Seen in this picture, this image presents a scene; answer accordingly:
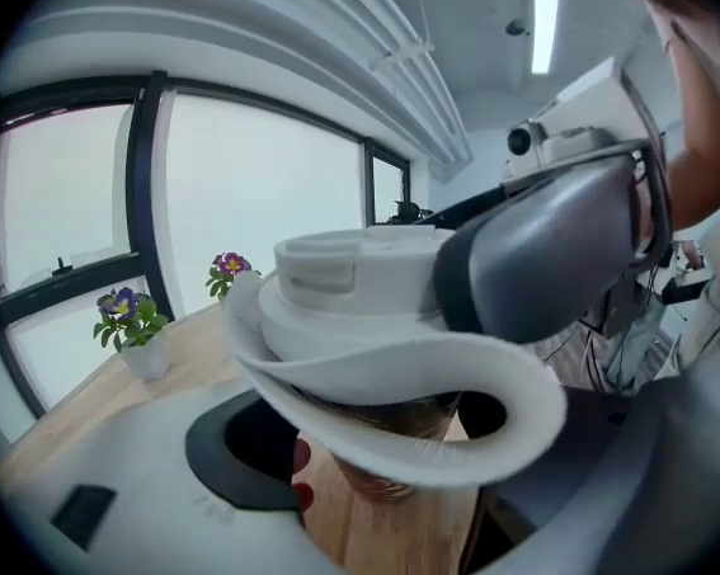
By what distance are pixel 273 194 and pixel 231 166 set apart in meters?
0.305

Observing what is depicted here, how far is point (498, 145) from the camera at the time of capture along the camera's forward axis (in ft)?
6.813

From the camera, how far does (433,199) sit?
95.07 inches

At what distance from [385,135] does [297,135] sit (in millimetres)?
844

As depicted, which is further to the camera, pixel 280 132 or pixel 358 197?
pixel 358 197

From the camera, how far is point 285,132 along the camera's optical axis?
1023mm

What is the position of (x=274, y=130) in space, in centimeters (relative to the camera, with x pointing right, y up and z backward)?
(-57.1, 99.7, -96.7)

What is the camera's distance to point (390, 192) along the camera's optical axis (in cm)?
207.6

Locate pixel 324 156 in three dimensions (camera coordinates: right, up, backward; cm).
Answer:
(-29.8, 102.3, -131.6)

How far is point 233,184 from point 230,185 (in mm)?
17

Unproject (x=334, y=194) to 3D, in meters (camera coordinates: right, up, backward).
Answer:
(-0.221, 0.768, -1.489)

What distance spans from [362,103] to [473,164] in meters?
2.371

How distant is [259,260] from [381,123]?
1.429m

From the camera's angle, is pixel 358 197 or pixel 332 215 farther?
pixel 358 197

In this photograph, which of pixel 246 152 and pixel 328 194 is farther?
pixel 328 194

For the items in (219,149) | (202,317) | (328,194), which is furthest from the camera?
(328,194)

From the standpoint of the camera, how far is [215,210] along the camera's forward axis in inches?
33.95

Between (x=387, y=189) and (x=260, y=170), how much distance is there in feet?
4.766

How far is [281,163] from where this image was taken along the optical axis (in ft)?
3.528

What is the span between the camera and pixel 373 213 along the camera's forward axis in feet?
6.006

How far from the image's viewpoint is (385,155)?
1.808 m

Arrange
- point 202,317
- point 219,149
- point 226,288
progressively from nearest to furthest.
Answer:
1. point 226,288
2. point 202,317
3. point 219,149

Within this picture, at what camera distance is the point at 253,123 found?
0.857 metres
